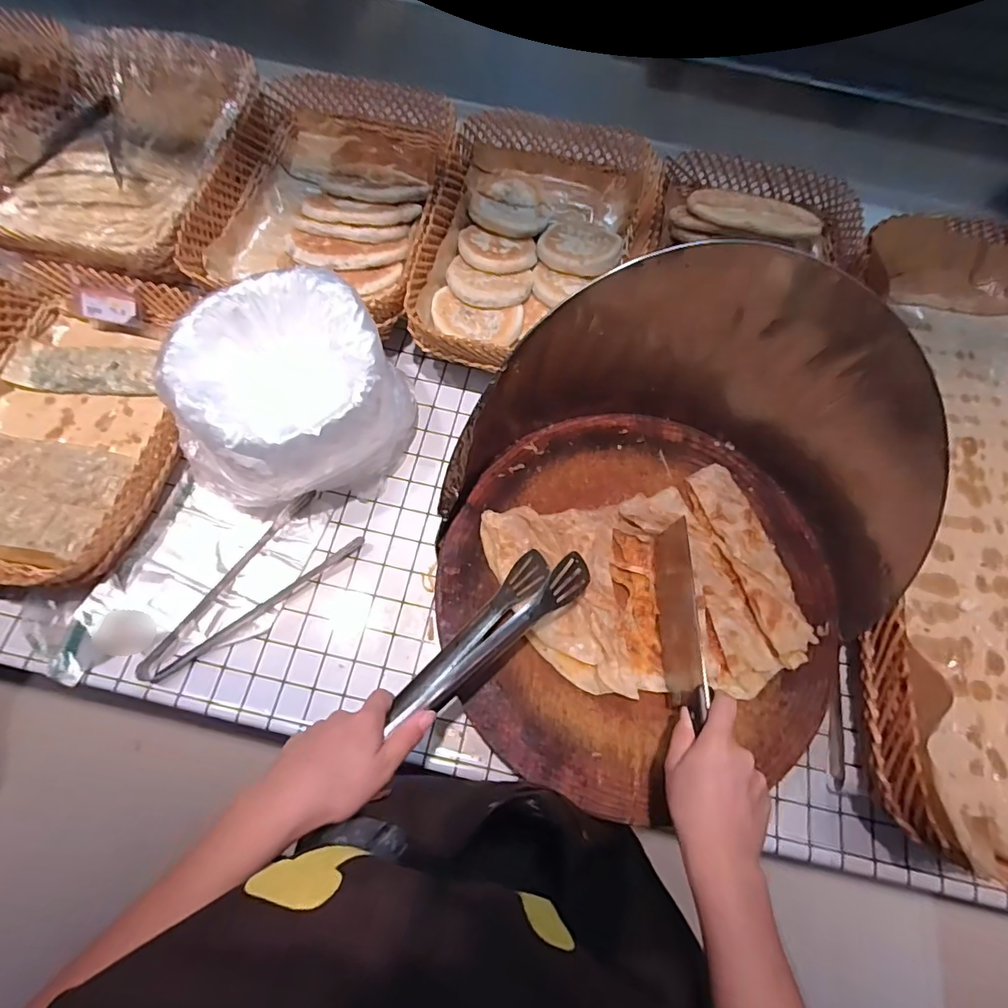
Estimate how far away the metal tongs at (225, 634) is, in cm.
62.6
